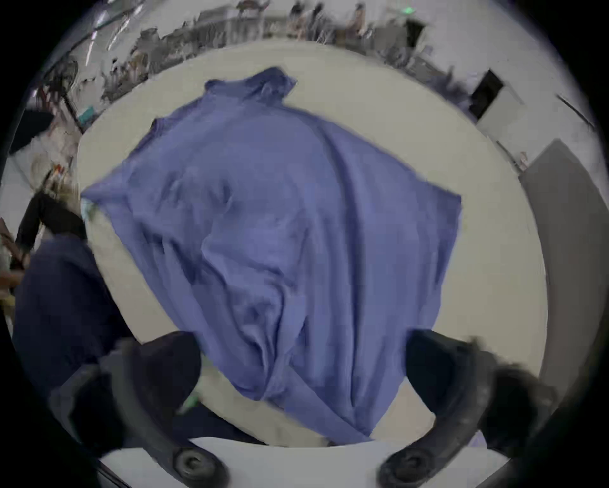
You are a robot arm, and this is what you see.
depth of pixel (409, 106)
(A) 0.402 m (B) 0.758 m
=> A
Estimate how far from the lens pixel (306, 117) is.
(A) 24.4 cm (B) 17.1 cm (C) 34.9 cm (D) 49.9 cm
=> A
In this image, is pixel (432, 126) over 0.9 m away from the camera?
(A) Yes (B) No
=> B
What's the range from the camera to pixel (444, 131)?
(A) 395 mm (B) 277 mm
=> A
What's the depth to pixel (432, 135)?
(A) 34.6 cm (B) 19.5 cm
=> A
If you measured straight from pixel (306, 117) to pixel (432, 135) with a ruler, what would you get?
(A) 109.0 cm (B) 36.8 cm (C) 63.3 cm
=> B
